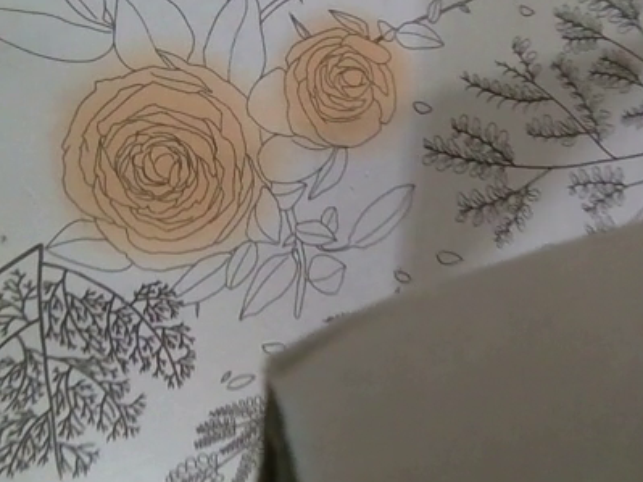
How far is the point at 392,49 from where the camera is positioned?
145mm

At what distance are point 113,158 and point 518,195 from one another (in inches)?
3.78

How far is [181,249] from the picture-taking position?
0.136 meters

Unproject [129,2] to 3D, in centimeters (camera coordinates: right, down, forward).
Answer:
(-3.7, -4.7, 12.8)

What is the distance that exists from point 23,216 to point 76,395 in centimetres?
3.7

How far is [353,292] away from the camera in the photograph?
0.484 feet

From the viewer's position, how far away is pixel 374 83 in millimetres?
144

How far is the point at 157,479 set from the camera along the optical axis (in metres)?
0.139

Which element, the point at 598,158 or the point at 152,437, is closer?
the point at 152,437

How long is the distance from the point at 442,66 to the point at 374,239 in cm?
4.4

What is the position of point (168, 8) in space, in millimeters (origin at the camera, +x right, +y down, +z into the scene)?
(-30, -46, 131)

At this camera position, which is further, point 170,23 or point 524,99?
point 524,99

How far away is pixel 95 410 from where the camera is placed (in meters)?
0.134

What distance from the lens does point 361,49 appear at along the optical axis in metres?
0.143

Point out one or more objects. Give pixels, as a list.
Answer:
- box wall (590, 439)

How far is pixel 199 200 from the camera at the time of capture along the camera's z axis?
13.6 cm
